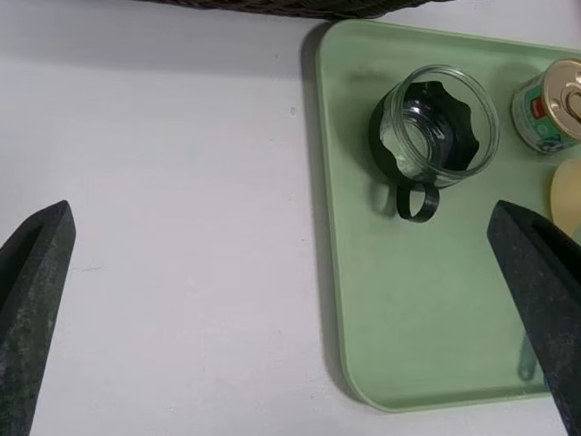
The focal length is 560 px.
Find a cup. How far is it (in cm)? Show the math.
Location: (435, 118)
Edge pixels: (386, 176), (483, 87)
Apparent size = √((483 − 386)² + (176 − 87)²) = 132 px
Actual size ≈ 8.6 cm
Distance = focal length × actual size ÷ apparent size = 560 × 8.6 ÷ 132 = 36.5 cm
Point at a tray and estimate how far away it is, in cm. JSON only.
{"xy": [427, 316], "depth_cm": 37.6}
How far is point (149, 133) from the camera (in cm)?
34.8
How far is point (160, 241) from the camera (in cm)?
33.7
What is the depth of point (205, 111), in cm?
36.1
